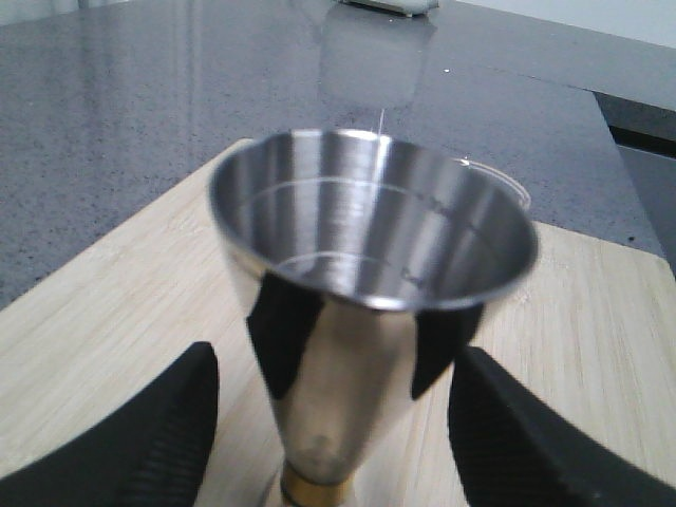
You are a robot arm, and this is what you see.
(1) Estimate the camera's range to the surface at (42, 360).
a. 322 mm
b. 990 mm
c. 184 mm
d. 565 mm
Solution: c
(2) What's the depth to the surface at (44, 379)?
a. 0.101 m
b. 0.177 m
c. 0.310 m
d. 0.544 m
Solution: b
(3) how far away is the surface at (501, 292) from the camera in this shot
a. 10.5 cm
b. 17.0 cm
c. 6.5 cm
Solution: c
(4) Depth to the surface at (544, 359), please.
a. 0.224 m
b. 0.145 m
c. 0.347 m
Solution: a
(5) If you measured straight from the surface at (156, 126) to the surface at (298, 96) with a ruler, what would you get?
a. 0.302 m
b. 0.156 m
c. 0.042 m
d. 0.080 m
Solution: b
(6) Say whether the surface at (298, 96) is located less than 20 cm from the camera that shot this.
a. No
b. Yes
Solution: a
